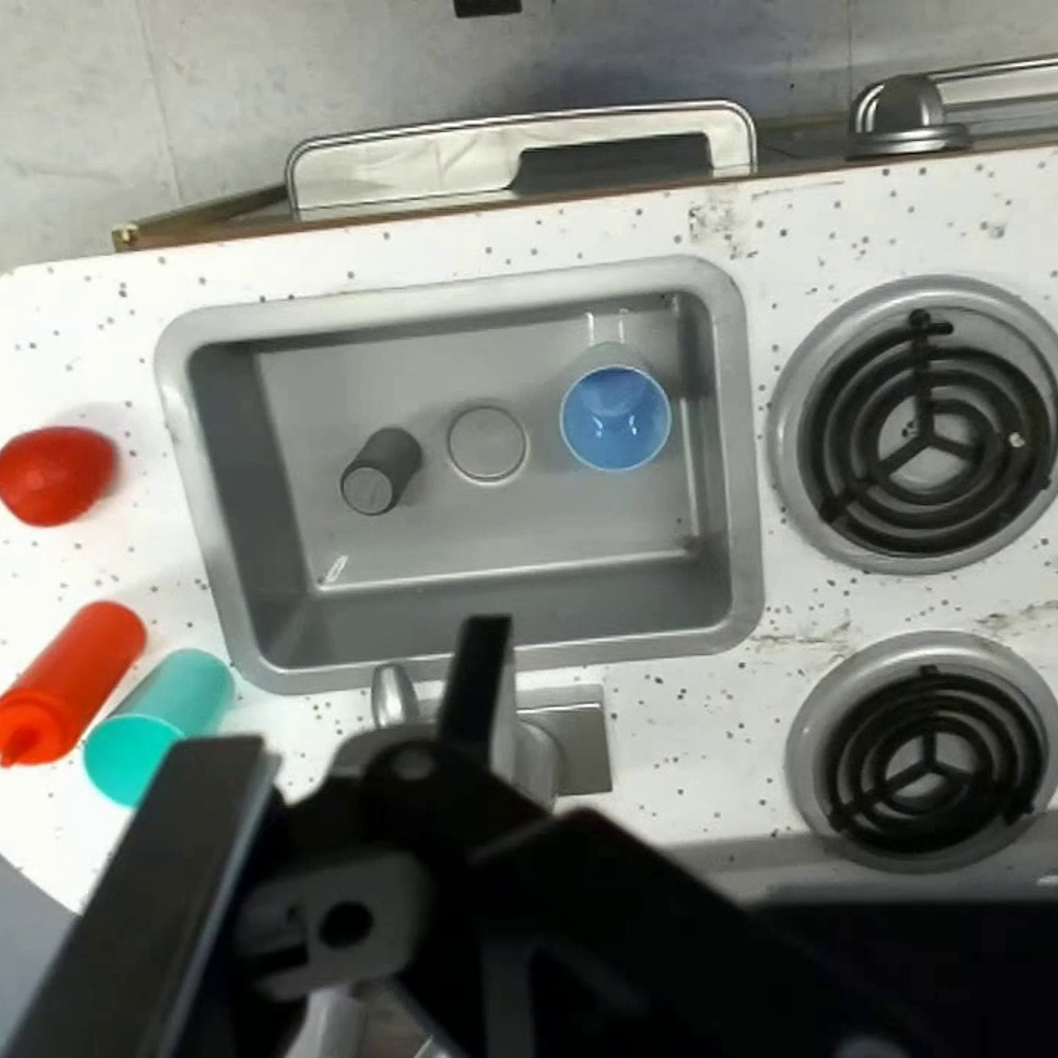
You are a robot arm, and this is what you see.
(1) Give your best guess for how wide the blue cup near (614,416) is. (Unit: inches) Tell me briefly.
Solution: Width-wise, the blue cup near (614,416) comes in at 1.9 inches.
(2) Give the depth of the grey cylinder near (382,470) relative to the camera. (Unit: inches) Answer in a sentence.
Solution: The grey cylinder near (382,470) lies at roughly 19.0 inches from the camera.
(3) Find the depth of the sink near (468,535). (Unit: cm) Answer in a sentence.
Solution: The range from the camera to the sink near (468,535) is 55.3 centimeters.
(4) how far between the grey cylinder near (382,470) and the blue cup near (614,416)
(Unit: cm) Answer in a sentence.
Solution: The distance separating the grey cylinder near (382,470) and the blue cup near (614,416) is roughly 10.7 centimeters.
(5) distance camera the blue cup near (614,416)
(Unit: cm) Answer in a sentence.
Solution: From where the picture was taken, the blue cup near (614,416) is about 46.7 centimeters away.
